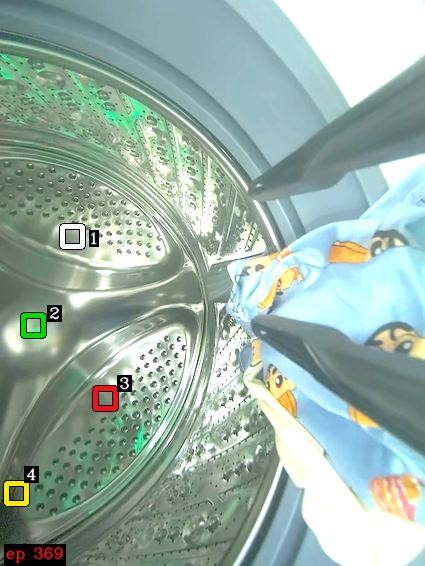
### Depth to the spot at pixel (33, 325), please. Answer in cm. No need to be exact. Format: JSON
{"estimate_cm": 33}

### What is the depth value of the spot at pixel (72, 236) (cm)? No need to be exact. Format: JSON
{"estimate_cm": 36}

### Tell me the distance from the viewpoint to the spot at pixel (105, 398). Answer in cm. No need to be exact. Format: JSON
{"estimate_cm": 38}

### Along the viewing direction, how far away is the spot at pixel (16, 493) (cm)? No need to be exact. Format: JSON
{"estimate_cm": 31}

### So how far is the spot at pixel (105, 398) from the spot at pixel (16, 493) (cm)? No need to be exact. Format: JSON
{"estimate_cm": 13}

